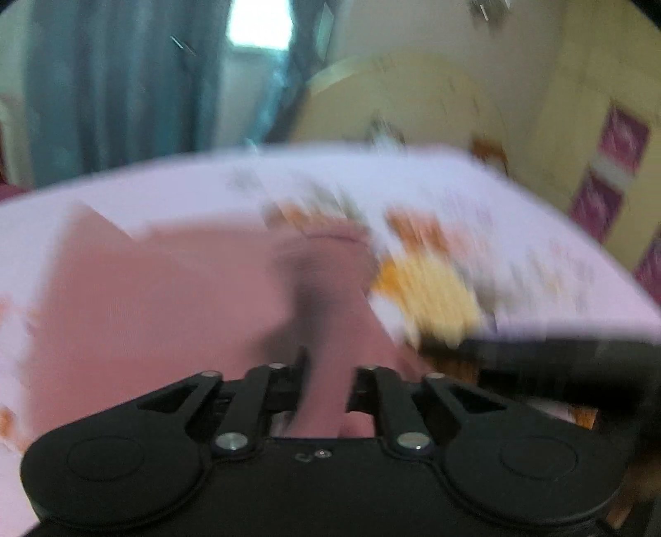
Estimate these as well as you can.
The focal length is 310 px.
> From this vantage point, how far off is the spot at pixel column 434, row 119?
147.0 centimetres
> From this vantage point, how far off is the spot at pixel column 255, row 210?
34.6 centimetres
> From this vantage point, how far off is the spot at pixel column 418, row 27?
112.5 centimetres
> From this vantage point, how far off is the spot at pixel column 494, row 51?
133.5 centimetres
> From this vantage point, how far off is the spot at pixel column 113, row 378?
15.2 centimetres
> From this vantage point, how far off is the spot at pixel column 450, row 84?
136.4 centimetres
